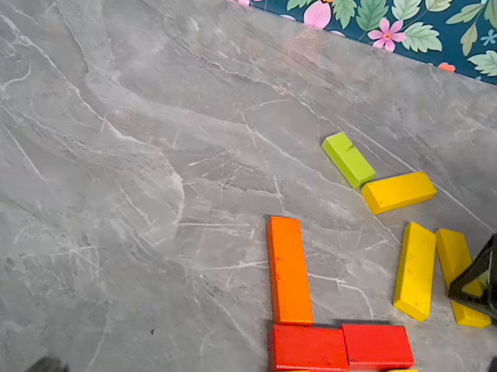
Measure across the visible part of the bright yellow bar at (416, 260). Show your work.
True size ≈ 9.0 cm
Edges: (410, 316), (420, 225)
Size in pixels = sqrt((420 - 410)^2 + (316 - 225)^2) = 92 px
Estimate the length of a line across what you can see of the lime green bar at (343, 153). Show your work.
True size ≈ 6.3 cm
Edges: (330, 136), (366, 182)
Size in pixels = sqrt((366 - 330)^2 + (182 - 136)^2) = 58 px
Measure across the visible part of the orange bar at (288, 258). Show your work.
True size ≈ 8.6 cm
Edges: (285, 217), (294, 324)
Size in pixels = sqrt((294 - 285)^2 + (324 - 217)^2) = 107 px
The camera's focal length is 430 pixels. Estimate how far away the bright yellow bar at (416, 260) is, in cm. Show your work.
Depth = focal length * true size / size in pixels = 430 * 9.0 / 92 = 42.1 cm
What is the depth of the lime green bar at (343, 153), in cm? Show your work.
Depth = focal length * true size / size in pixels = 430 * 6.3 / 58 = 46.7 cm
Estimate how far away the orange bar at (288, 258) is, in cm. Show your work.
Depth = focal length * true size / size in pixels = 430 * 8.6 / 107 = 34.6 cm
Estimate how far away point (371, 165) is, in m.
0.504
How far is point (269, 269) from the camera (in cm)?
37.1
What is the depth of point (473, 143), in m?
0.612
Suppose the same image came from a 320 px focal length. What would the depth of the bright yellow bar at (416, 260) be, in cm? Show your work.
Depth = focal length * true size / size in pixels = 320 * 9.0 / 92 = 31.3 cm
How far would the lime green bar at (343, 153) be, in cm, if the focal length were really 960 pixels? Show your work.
Depth = focal length * true size / size in pixels = 960 * 6.3 / 58 = 104.3 cm
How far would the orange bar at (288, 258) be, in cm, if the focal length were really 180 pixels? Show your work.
Depth = focal length * true size / size in pixels = 180 * 8.6 / 107 = 14.5 cm
